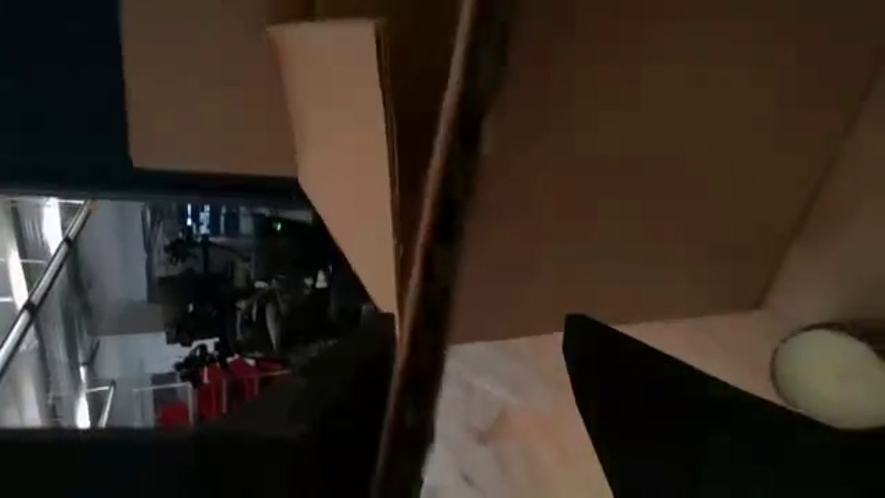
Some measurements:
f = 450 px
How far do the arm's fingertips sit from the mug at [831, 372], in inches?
10.6 in.
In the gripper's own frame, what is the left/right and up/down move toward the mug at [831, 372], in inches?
Right 8.5 in, then down 3.9 in.
